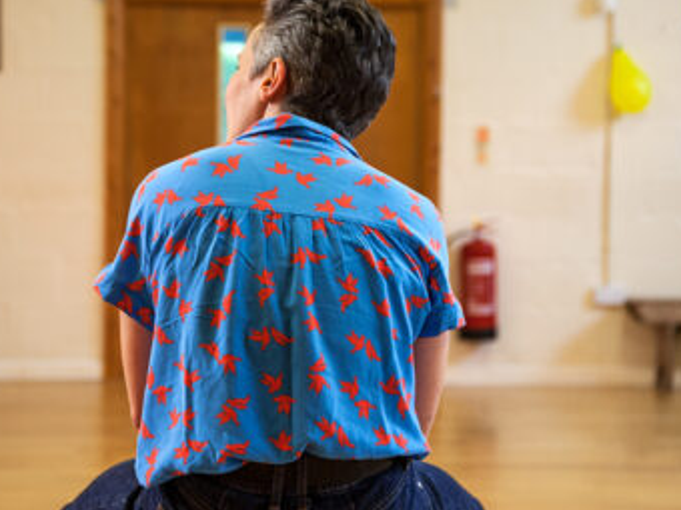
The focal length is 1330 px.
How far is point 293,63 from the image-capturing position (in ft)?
5.36

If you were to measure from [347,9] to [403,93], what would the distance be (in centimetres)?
474

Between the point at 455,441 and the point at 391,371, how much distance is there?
3320mm

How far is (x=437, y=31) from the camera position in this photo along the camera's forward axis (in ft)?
20.3

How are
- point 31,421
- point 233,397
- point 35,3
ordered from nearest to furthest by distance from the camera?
point 233,397, point 31,421, point 35,3

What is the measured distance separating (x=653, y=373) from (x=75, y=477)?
318 cm

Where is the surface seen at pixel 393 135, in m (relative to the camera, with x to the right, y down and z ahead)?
(0.25, -0.57, 6.31)

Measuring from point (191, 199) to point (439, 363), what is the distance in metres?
0.42

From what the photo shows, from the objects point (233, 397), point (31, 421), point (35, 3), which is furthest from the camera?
point (35, 3)

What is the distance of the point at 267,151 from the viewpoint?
159cm

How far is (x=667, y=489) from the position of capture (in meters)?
4.18

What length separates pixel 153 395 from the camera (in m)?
1.60

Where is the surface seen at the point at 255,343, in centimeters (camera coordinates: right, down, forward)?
(-10, 10, 154)

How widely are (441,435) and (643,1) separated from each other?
245 centimetres

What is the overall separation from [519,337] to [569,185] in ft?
2.47

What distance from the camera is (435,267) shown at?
164 centimetres

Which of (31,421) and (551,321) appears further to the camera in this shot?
(551,321)

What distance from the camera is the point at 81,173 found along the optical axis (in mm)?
6121

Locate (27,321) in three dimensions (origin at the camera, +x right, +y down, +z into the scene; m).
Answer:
(-1.46, 0.31, 6.13)

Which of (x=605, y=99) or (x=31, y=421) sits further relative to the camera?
(x=605, y=99)

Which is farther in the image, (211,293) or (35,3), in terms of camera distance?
(35,3)

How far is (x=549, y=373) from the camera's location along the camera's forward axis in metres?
6.30

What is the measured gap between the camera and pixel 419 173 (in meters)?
6.36
